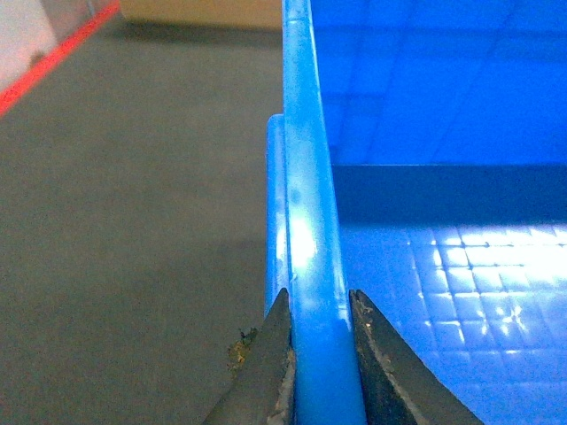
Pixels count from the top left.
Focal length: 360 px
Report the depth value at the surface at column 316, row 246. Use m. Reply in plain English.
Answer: The estimated depth of the surface at column 316, row 246 from the camera is 0.104 m.
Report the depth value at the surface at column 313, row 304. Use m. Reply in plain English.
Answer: The estimated depth of the surface at column 313, row 304 from the camera is 0.091 m.
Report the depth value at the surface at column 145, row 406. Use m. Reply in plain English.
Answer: The estimated depth of the surface at column 145, row 406 from the camera is 0.284 m.
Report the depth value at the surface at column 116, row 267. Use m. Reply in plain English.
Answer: The estimated depth of the surface at column 116, row 267 from the camera is 0.382 m.
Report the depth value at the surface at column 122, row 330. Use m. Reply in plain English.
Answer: The estimated depth of the surface at column 122, row 330 from the camera is 0.330 m.
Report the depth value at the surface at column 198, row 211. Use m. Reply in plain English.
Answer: The estimated depth of the surface at column 198, row 211 from the camera is 0.443 m.
